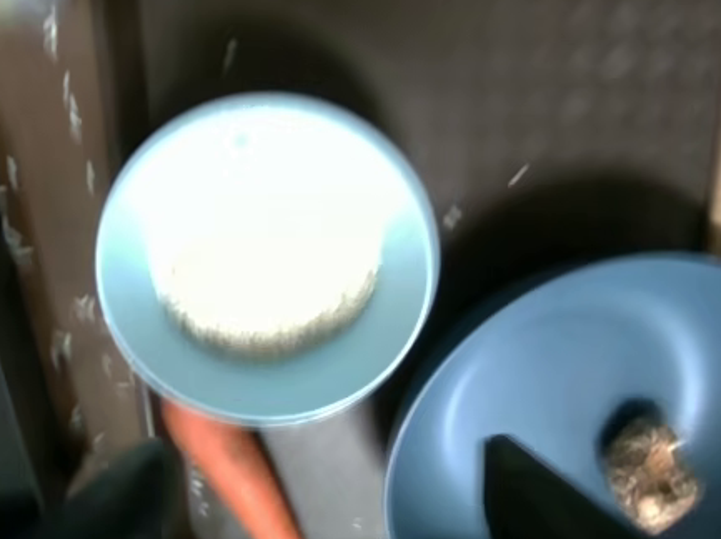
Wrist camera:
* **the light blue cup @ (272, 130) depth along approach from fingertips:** 144 millimetres
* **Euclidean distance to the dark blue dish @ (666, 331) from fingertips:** 234 millimetres
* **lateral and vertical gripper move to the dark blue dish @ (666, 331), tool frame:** 166 millimetres right, 68 millimetres down
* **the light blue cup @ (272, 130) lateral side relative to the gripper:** left
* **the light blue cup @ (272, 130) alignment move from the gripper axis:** 20 millimetres left, 29 millimetres up
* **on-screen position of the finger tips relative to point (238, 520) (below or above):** above
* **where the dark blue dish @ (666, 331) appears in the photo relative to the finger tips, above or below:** above
